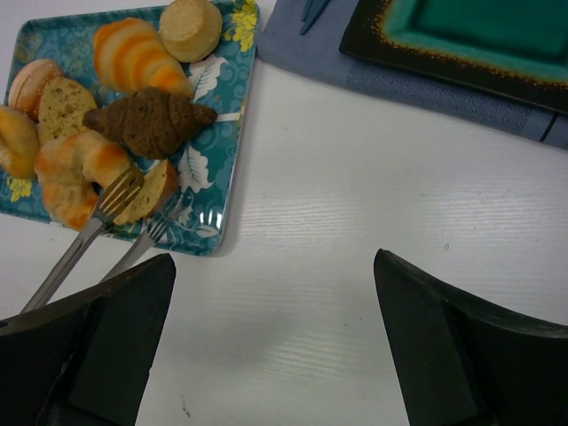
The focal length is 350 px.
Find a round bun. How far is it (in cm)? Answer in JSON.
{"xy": [27, 89], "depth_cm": 40.5}
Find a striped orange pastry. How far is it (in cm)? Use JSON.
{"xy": [133, 61], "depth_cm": 35.6}
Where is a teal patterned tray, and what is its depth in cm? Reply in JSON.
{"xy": [62, 39], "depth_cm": 46.5}
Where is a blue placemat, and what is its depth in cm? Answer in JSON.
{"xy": [311, 55], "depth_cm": 32.4}
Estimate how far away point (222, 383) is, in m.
0.334
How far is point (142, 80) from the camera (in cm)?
36.1
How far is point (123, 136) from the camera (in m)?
0.333
